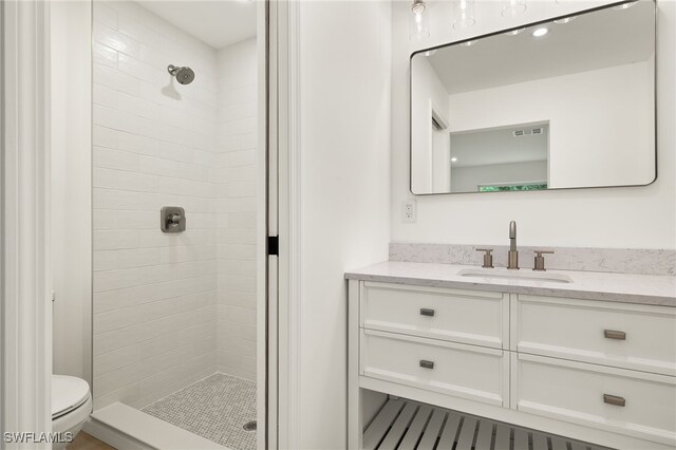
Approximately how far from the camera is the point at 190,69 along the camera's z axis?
7.68 ft

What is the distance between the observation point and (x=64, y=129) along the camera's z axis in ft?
5.95

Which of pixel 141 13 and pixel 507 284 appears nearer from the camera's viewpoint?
pixel 507 284

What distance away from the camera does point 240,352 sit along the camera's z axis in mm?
2459

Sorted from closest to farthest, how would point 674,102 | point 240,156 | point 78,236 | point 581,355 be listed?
point 581,355
point 674,102
point 78,236
point 240,156

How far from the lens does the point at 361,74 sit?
1.69 metres

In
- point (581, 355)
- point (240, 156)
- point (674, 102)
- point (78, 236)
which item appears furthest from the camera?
point (240, 156)

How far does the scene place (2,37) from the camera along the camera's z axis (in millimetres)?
511

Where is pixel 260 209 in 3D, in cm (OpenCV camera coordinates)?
(-26, -5, 119)

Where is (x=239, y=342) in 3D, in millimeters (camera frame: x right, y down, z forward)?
(-678, 808, 2461)

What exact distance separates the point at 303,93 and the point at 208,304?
181 centimetres

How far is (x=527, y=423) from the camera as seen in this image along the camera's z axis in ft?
3.97

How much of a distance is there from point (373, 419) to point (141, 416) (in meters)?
1.20

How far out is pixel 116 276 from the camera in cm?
201

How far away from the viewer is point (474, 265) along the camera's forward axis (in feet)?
6.02

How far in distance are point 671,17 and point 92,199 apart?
9.35 ft

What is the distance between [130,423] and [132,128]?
5.19 feet

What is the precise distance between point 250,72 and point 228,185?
30.7 inches

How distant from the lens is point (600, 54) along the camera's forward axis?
1.63m

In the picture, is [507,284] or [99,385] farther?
[99,385]

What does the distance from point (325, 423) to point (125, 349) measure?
4.44 ft

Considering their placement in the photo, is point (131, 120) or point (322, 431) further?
point (131, 120)

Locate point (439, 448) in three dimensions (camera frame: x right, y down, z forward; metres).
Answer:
(0.43, 0.94, 1.51)
